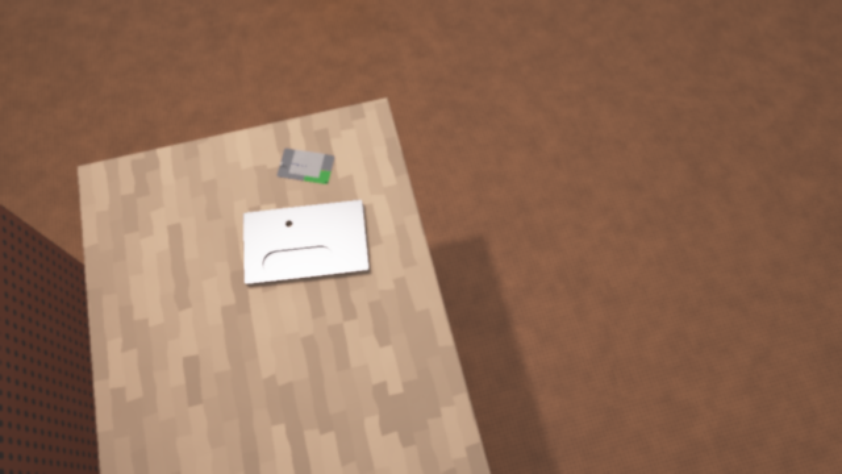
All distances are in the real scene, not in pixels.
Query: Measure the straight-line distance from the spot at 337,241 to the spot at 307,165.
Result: 153 millimeters
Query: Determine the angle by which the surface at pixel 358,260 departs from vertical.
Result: 90°
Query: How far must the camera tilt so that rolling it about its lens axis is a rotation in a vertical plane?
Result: 68°
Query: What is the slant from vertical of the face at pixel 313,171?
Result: 90°
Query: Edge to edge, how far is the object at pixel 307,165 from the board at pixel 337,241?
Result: 42 millimeters
